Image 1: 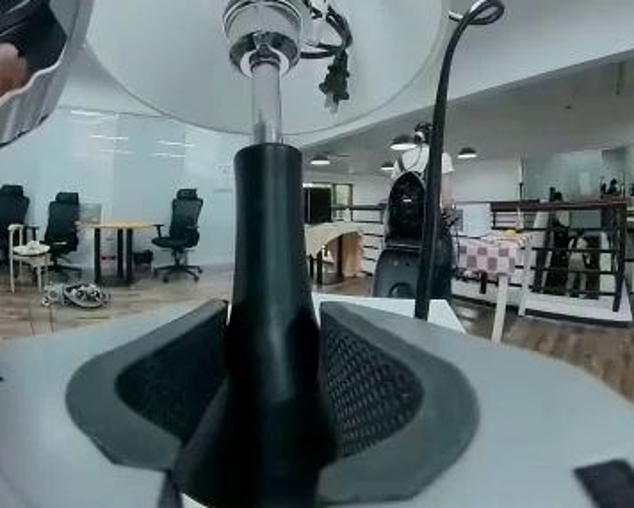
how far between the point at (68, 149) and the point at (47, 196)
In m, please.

0.80 m.

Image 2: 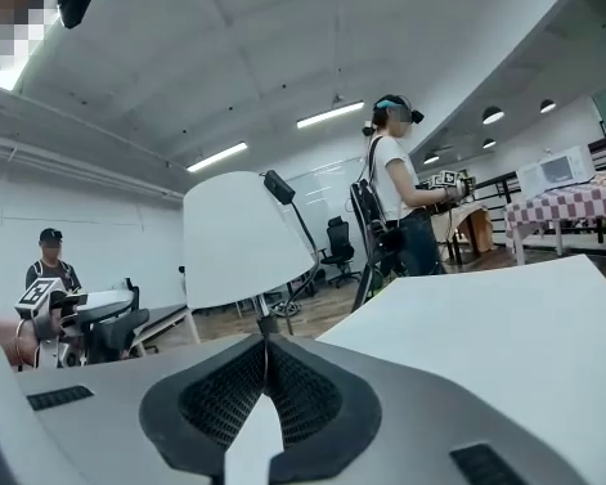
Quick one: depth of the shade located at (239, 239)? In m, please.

0.23 m.

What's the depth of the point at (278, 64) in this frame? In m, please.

2.53 m.

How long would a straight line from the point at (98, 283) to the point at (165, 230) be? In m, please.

2.04 m.

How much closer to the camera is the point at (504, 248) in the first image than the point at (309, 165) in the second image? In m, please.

2.72 m.

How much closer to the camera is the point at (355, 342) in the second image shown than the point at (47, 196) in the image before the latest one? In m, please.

2.27 m.

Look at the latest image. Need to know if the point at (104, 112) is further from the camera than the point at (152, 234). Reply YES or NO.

NO.

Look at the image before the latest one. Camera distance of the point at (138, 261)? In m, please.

3.38 m.

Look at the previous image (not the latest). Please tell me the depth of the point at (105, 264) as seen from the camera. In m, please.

3.11 m.

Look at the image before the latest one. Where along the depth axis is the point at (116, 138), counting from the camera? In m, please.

3.13 m.

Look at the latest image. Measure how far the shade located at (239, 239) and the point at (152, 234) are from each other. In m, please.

4.47 m.

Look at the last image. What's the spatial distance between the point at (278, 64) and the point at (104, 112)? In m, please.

2.97 m.

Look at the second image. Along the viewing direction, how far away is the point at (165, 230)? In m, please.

3.80 m.

